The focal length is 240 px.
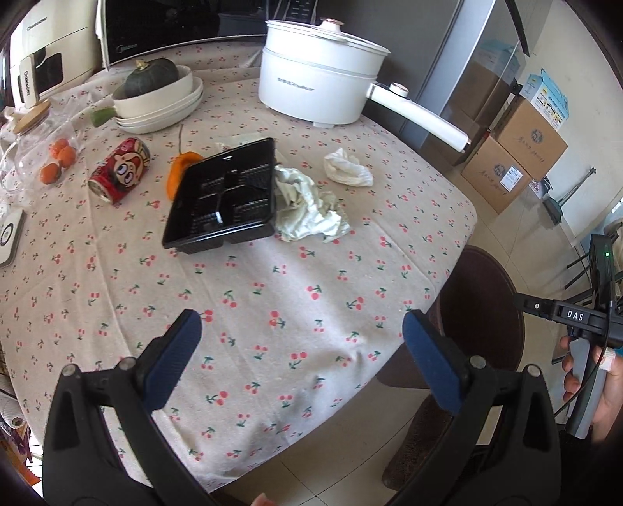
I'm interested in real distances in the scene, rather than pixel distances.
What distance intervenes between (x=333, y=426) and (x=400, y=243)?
419mm

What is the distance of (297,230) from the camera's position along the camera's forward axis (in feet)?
0.780

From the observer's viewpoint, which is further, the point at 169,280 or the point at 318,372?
the point at 169,280

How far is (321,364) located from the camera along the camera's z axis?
0.185 m

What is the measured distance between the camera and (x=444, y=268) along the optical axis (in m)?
0.266

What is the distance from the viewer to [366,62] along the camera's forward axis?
295mm

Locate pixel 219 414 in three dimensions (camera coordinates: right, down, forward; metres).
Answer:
(-0.068, 0.140, 0.152)

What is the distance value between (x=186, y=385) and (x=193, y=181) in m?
0.216

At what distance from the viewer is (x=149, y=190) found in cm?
25.5

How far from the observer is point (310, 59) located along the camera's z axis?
287 mm

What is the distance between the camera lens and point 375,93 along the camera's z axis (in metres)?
0.356

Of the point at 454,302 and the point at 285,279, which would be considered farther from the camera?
the point at 454,302

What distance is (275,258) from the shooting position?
9.30 inches

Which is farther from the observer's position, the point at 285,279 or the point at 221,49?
the point at 221,49

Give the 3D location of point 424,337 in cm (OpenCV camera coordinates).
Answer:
(5.0, 3.8, 8.3)

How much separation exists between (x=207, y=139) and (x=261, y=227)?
0.220 m

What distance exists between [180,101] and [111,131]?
0.156 metres

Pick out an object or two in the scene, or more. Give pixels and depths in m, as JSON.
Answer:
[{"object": "white electric pot", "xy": [319, 85], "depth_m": 0.323}, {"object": "green squash", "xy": [152, 77], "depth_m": 0.255}, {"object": "large crumpled tissue", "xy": [307, 206], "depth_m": 0.214}, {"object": "cherry-print tablecloth", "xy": [272, 311], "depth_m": 0.213}, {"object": "smaller tissue", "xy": [348, 167], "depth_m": 0.297}, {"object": "black plastic tray", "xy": [224, 198], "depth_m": 0.218}]
